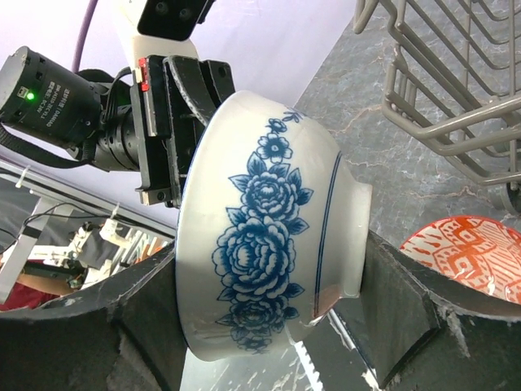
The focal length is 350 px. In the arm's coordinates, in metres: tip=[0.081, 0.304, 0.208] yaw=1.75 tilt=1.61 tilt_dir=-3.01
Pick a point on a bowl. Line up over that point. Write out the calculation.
Bowl: at (275, 212)
Spot straight below the gripper: (502, 344)
Gap right in the picture ≈ 0.028 m (measured in the arm's xy plane; from this camera angle, the point appears left of the landing spot)
Gap up in the picture ≈ -0.018 m (measured in the arm's xy plane; from this camera angle, the point appears above the landing spot)
Picture right, in the arm's axes = (cos(yaw), sin(yaw)) = (cos(1.75), sin(1.75)) = (-0.178, 0.984)
Picture up, in the arm's axes = (-sin(yaw), cos(yaw)) = (-0.984, -0.178)
Move = gap right × picture right + gap up × picture up = 0.028 × (-0.178, 0.984) + (-0.018) × (-0.984, -0.178) = (0.013, 0.031) m
New position = tip + move = (0.081, 0.304) + (0.013, 0.031) = (0.094, 0.335) m
Distance to move = √(0.013² + 0.031²) = 0.034 m
Lined up before the move (within 0.02 m)? 0.034 ≥ 0.02, so no
